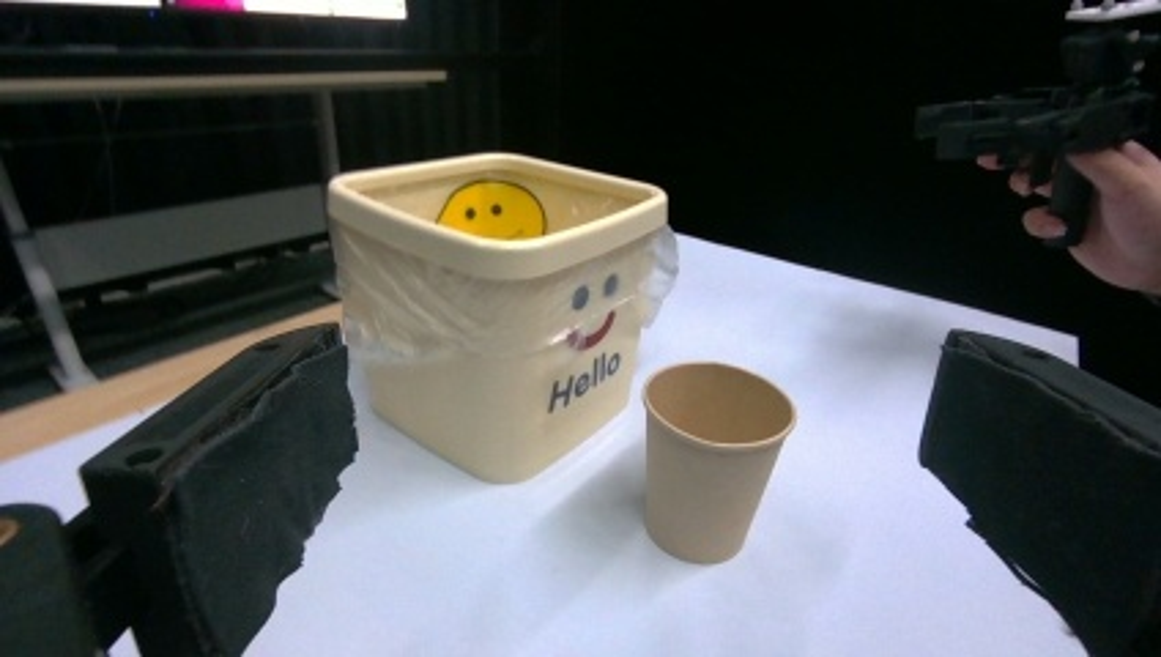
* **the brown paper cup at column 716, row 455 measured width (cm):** 6
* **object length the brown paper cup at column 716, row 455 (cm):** 10
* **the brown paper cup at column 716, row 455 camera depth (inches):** 10
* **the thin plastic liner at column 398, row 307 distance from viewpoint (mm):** 322
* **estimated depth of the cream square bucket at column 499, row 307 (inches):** 11
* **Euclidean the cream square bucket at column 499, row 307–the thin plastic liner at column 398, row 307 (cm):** 7
